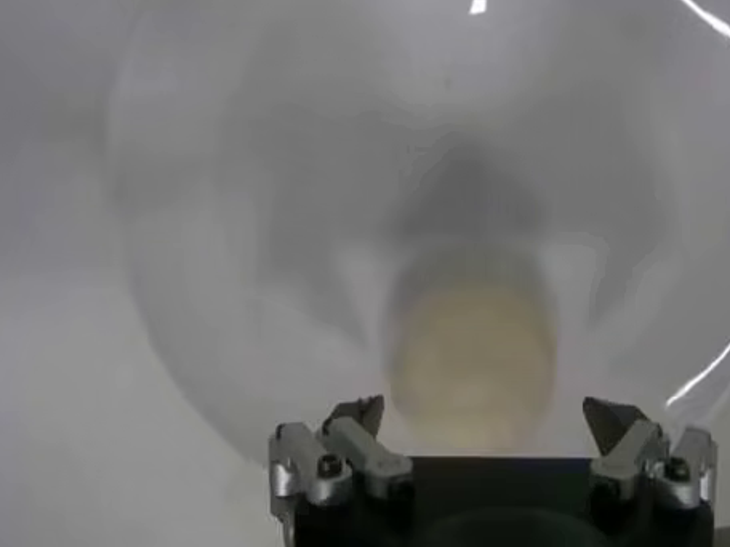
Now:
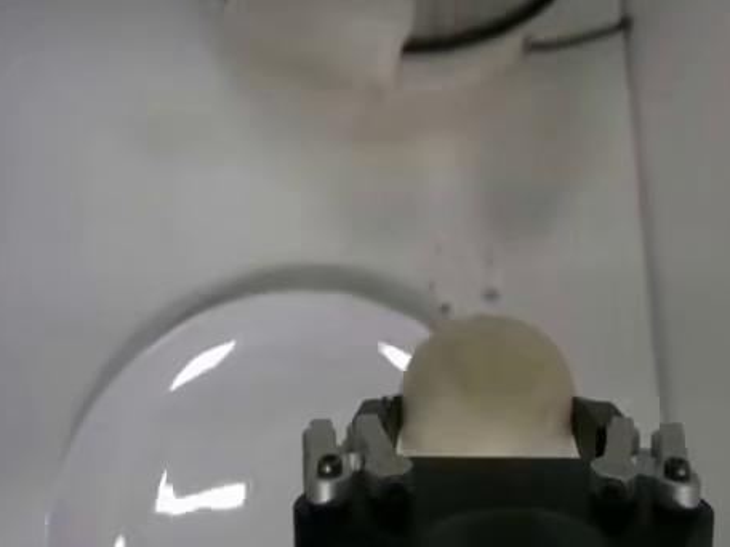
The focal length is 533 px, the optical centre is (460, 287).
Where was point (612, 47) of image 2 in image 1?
out of view
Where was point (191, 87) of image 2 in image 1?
out of view
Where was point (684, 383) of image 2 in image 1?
out of view
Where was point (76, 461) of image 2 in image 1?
[139, 125]
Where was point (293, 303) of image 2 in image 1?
out of view
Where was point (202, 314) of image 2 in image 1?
out of view
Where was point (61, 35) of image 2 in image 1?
out of view
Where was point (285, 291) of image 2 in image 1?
out of view
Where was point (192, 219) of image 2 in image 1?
out of view
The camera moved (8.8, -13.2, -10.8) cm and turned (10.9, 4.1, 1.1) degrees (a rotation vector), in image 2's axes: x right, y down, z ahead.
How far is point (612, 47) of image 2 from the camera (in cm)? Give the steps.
Match in image 1: out of view, so can't triangulate
Depth by eye ≈ 46.9 cm
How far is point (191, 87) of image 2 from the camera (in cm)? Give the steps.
Match in image 1: out of view, so can't triangulate
Depth by eye ≈ 39.2 cm
